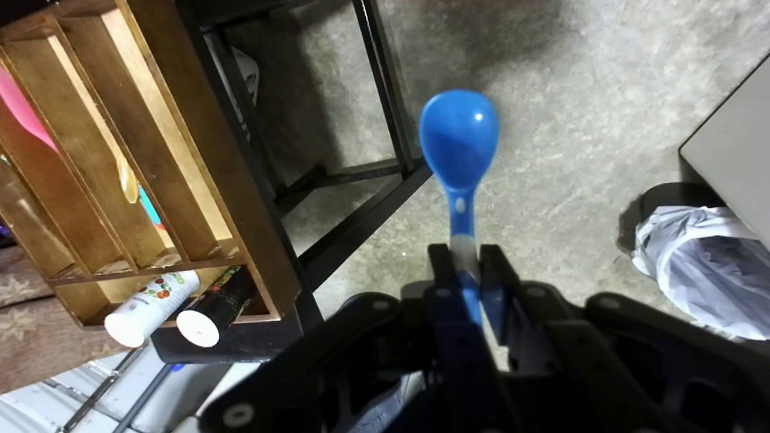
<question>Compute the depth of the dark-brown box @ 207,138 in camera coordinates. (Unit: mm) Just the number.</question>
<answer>383</answer>
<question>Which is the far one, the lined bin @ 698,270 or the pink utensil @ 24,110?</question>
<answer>lined bin</answer>
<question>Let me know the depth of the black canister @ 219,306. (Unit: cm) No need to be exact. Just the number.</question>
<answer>41</answer>
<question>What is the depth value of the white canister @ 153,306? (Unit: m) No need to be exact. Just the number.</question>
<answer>0.45</answer>
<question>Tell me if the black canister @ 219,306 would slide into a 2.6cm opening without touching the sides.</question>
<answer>no</answer>
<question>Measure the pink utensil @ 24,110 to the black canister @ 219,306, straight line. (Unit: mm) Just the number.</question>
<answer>260</answer>
